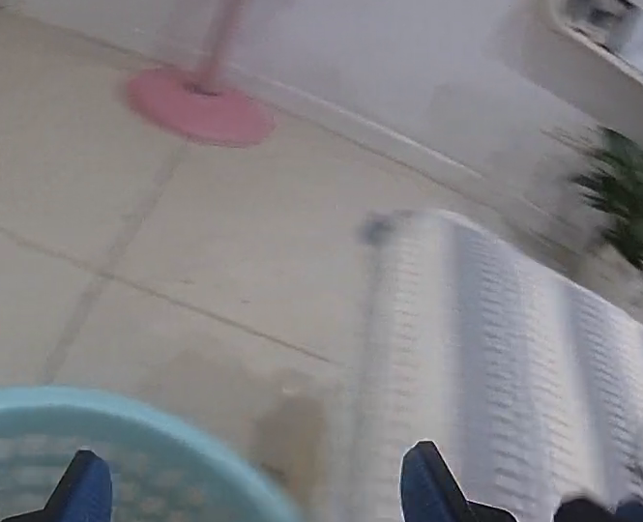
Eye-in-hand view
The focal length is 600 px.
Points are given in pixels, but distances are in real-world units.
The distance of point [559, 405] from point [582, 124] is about 145 cm.
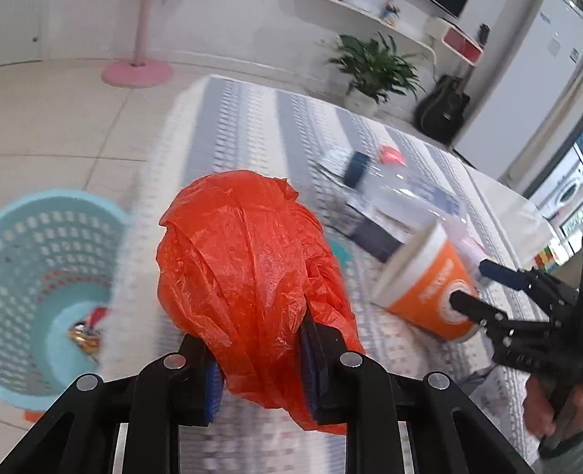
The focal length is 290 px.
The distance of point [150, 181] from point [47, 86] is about 133 cm.
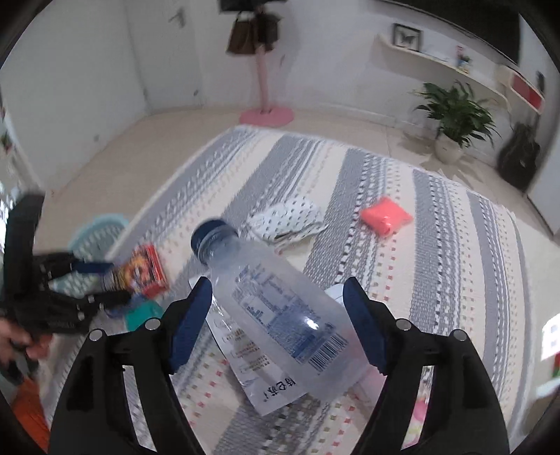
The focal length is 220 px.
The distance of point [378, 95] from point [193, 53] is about 147 cm.
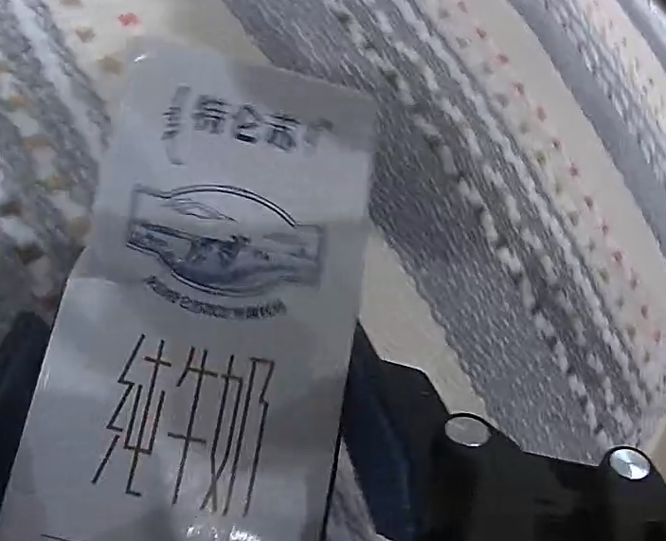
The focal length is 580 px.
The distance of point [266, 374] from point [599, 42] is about 24 cm.
